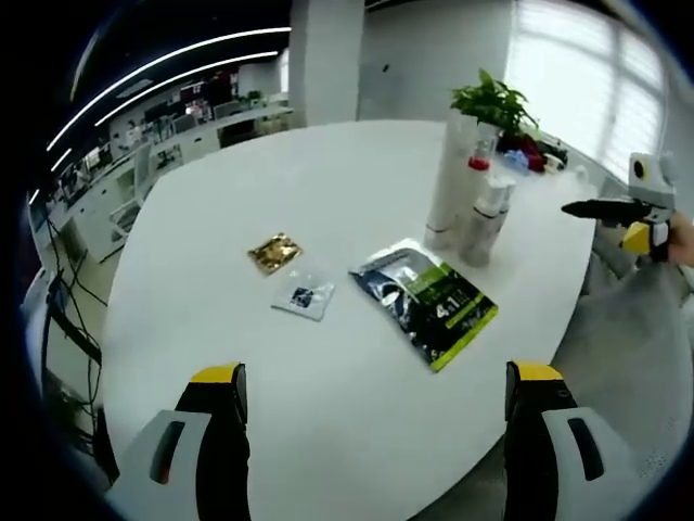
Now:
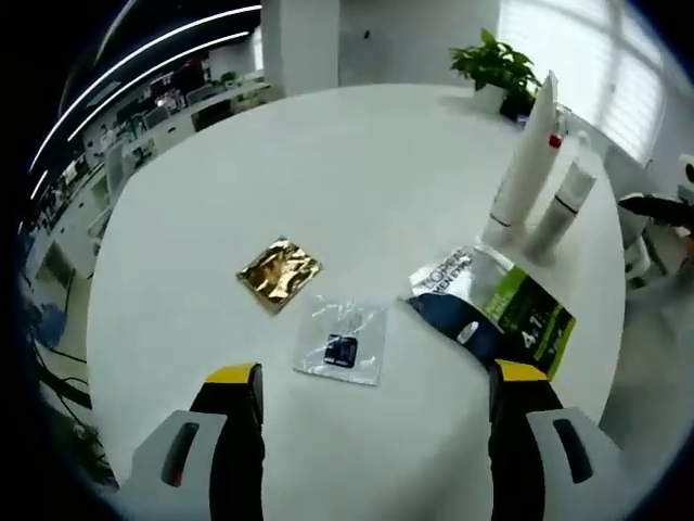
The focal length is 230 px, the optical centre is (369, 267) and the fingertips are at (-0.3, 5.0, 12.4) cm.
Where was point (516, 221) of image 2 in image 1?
[447, 229]
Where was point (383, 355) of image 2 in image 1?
[328, 303]
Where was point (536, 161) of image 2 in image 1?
[452, 180]
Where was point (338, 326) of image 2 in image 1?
[304, 284]
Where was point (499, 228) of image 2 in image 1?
[432, 234]
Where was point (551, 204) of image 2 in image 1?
[472, 213]
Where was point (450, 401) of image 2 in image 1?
[368, 339]
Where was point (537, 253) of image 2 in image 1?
[467, 255]
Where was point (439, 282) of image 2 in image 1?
[376, 266]
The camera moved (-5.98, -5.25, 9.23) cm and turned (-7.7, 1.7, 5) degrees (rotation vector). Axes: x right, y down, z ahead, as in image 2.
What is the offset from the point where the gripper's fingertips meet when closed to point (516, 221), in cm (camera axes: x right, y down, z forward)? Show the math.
In image 1: (447, 229)
Lens distortion: too large to triangulate
Depth by eye ≈ 19.6 cm
Right of the camera ≈ 15.0 cm
Down from the camera ≈ -4.6 cm
Offset = (right, down, depth) − fingertips = (15.0, -4.6, 19.6) − (-0.3, 5.0, 12.4) = (15.3, -9.6, 7.2) cm
If I closed now, would that point be between the fingertips? no
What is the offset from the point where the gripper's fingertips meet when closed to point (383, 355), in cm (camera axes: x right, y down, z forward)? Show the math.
In image 1: (328, 303)
Lens distortion: small
Without the rotation = (328, 303) rotated by (7.7, -1.7, -5) degrees = (323, 276)
Parallax in y = 276 − 355 = -79 px
Pixels from centre = 276 − 267 = 9 px
Depth = (focal length × move down − pixels from centre × move ahead) ÷ parallax = (230 × (-5.25) − 9 × 9.23) ÷ (-79) = (-1207.5 − 83.07) ÷ (-79) = -1290.57 ÷ (-79) = 16.3 cm
Right of the camera ≈ 1.1 cm
Down from the camera ≈ 6.6 cm
Offset = (right, down, depth) − fingertips = (1.1, 6.6, 16.3) − (-0.3, 5.0, 12.4) = (1.4, 1.6, 3.9) cm
If I closed now, would that point be between the fingertips? no
